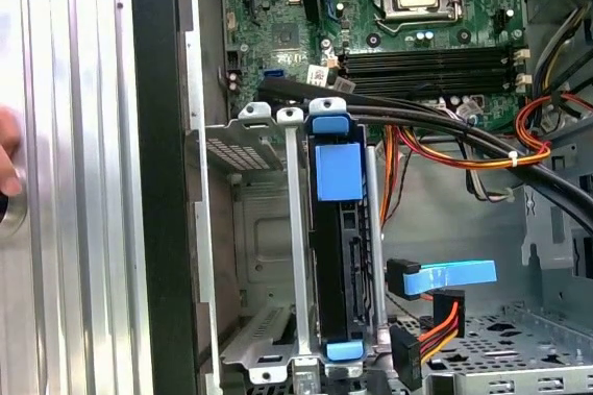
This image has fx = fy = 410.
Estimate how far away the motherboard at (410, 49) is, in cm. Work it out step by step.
Physical size ≈ 23.5 cm
Endpoints: (226, 49), (522, 49)
Size in pixels = 522 - 226 = 296 px
Distance = focal length × physical size / size in pixels = 410 × 23.5 / 296 = 32.6 cm
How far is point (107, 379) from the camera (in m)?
0.344
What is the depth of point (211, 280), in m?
0.180
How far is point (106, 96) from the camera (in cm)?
35.1
